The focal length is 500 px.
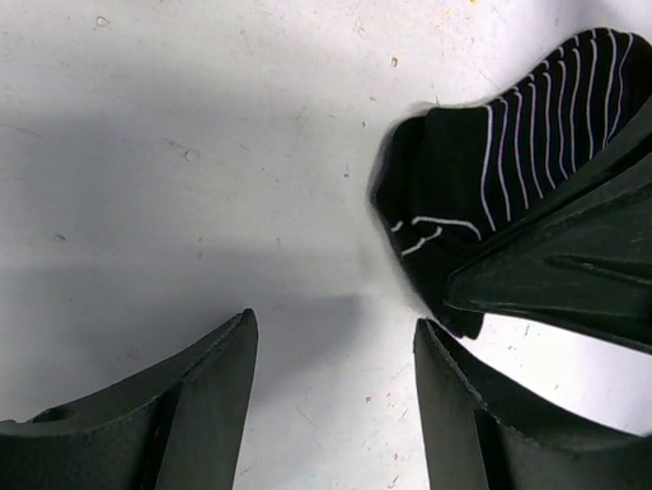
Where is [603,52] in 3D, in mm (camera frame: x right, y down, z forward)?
(128, -89, 225)

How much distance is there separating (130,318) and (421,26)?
0.424 ft

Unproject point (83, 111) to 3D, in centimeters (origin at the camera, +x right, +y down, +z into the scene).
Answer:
(-5.4, -3.0, 11.5)

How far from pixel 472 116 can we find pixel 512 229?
49mm

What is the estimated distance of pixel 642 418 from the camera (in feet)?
1.485

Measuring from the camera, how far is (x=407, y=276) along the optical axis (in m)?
0.193

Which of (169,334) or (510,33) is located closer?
(169,334)

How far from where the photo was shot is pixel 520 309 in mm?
172

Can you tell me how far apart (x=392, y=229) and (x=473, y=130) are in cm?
5.3

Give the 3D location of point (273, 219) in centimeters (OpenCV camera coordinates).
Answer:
(-1.6, -0.8, 15.2)

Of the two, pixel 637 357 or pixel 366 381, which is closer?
pixel 366 381

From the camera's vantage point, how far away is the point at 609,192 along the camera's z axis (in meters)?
0.146

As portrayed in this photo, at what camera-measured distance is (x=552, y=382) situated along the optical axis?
0.303 m

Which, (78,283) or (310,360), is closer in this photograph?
(78,283)

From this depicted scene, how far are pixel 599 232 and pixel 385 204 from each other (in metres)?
0.070

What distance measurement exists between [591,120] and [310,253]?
0.159 m

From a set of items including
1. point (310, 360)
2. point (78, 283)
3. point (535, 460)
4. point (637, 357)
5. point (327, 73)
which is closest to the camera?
point (535, 460)

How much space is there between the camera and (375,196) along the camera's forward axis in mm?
173

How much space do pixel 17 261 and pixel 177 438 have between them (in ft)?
0.197

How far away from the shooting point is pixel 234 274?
148mm

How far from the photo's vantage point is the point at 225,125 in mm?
136

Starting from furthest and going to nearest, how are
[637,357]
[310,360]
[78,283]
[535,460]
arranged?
1. [637,357]
2. [310,360]
3. [78,283]
4. [535,460]

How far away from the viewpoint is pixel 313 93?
0.491ft
